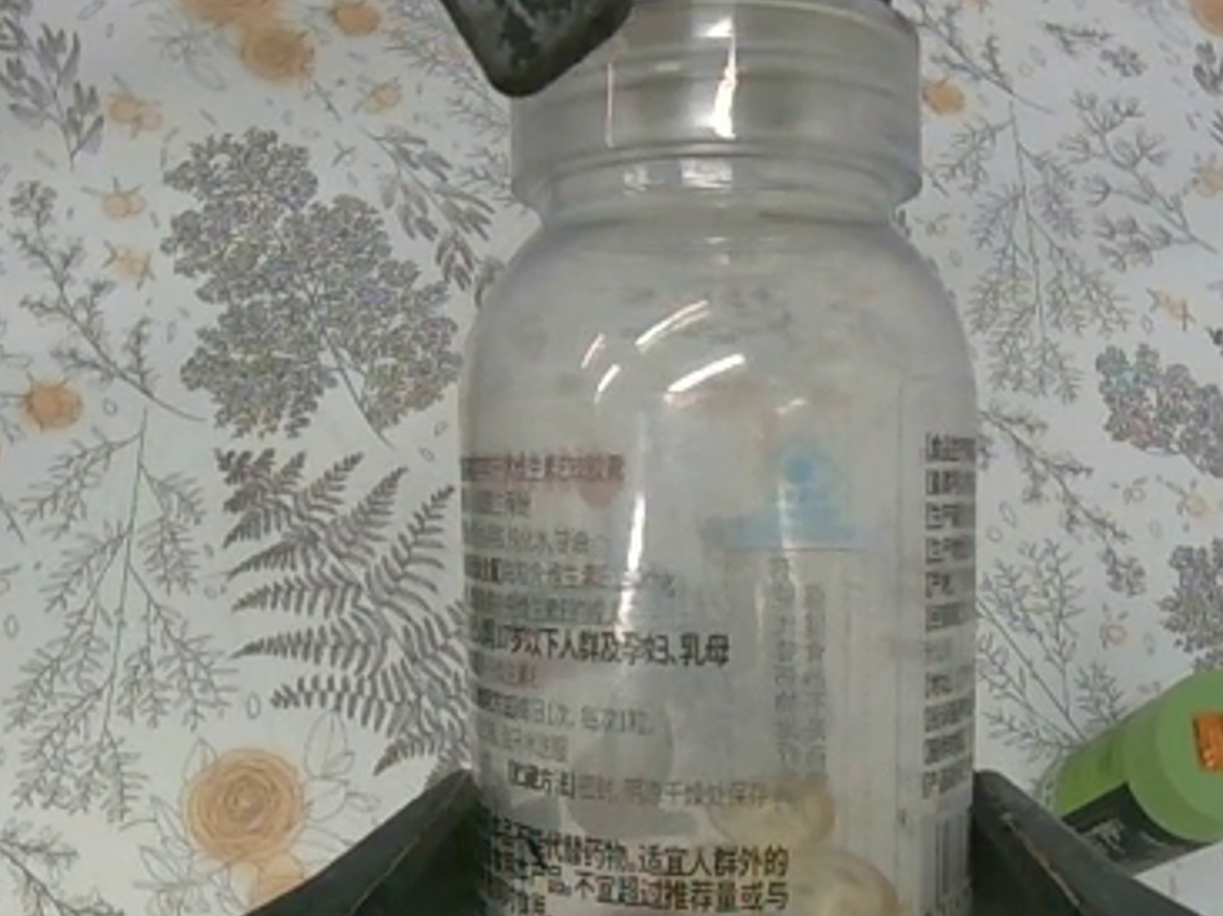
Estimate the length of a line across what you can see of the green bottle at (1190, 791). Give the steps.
Real span ≈ 4.6 cm
Edges: (1140, 710), (1221, 840)
Span in the image = √((1221 - 1140)² + (840 - 710)²) = 153 px
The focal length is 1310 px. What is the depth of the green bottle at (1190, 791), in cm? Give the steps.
Distance = focal length × real span / span in the image = 1310 × 4.6 / 153 = 39.4 cm
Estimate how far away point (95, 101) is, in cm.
53.8
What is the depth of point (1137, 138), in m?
0.613
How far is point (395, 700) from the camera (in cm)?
47.2
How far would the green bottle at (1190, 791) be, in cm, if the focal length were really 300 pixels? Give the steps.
Distance = focal length × real span / span in the image = 300 × 4.6 / 153 = 9.0 cm
